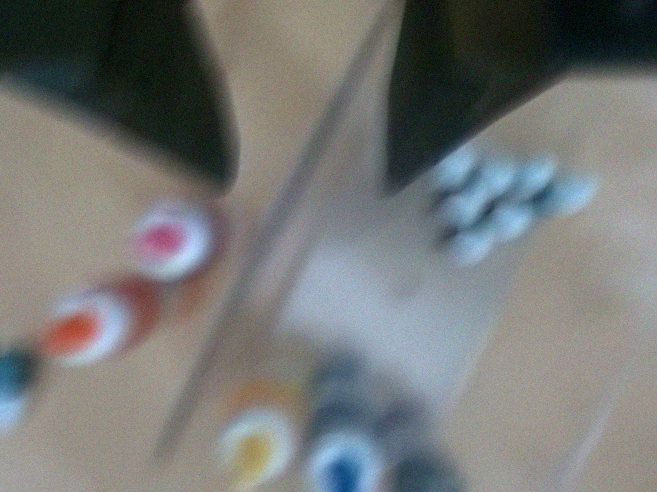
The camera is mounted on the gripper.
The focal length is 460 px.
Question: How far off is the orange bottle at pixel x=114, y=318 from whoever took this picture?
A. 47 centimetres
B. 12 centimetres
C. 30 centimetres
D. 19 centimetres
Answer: D

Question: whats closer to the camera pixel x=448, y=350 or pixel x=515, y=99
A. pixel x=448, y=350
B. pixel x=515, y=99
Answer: B

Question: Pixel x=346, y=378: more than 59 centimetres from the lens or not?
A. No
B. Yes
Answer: A

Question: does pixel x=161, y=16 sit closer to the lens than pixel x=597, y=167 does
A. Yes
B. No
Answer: A

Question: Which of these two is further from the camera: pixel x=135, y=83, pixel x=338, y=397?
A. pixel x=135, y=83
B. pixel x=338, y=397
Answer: B

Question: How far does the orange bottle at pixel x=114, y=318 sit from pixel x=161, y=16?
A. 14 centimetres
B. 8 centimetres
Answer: A

